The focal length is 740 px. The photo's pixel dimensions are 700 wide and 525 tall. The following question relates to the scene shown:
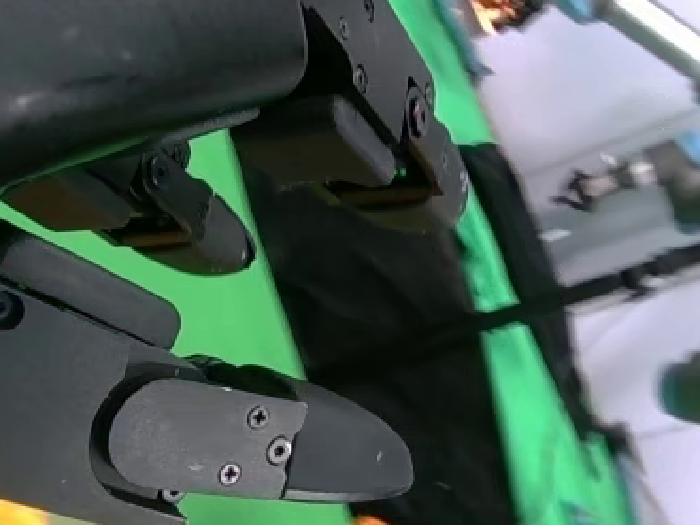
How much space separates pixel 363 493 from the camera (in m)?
0.114

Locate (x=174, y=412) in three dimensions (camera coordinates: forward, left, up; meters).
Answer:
(0.091, 0.022, -0.019)

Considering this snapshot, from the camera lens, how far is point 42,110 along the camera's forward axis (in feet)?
0.210

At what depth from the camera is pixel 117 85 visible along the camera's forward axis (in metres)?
0.070

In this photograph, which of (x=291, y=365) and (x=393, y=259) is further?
(x=393, y=259)

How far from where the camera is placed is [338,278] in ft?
2.763

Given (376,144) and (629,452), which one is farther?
(629,452)

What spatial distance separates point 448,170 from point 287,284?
722 millimetres

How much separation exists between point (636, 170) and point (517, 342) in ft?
1.791

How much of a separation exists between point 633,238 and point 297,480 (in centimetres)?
156.0

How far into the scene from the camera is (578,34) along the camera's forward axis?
1649 millimetres

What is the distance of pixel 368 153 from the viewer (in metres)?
0.126

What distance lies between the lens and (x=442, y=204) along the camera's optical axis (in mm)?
147

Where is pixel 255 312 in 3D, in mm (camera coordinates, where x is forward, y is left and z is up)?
(525, 67, -36)

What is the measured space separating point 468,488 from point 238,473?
0.759 metres

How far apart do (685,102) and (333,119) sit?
5.630ft

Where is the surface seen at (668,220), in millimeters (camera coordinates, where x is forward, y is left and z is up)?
(1518, -644, 85)

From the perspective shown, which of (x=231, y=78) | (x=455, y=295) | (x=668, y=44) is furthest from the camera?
(x=668, y=44)

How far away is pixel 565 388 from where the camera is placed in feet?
3.496

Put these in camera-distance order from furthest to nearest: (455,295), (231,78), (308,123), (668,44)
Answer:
(668,44) > (455,295) > (308,123) > (231,78)

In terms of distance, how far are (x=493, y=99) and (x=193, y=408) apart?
5.487 feet

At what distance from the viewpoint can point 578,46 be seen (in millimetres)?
1652

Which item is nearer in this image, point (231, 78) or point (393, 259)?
point (231, 78)
